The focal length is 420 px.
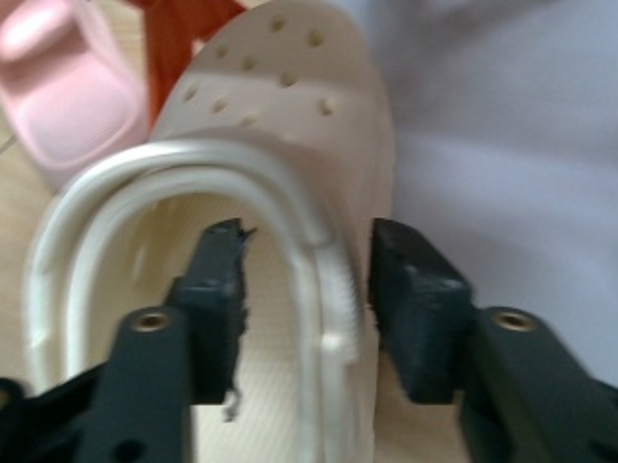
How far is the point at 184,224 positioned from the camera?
150 mm

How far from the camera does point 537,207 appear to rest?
18.3 cm

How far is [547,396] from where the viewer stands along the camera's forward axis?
0.182 feet

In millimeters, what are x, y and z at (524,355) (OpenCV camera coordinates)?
(31, 18, 63)

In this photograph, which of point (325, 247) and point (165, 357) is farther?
point (325, 247)

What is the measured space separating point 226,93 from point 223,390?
0.375 ft

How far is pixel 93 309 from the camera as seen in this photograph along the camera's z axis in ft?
0.364

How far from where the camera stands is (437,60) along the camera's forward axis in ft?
0.805

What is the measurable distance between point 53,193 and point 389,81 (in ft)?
0.740

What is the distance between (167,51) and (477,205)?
0.542 ft

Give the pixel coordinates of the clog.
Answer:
(290, 163)

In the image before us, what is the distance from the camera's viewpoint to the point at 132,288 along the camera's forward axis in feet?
0.436

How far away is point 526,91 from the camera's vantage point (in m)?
0.220

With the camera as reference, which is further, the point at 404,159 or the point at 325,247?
the point at 404,159

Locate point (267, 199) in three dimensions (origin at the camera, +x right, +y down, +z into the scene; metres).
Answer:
(-0.009, -0.007, 0.088)

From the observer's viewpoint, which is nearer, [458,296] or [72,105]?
[458,296]

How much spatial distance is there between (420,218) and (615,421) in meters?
0.143

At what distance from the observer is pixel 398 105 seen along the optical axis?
23.3 cm
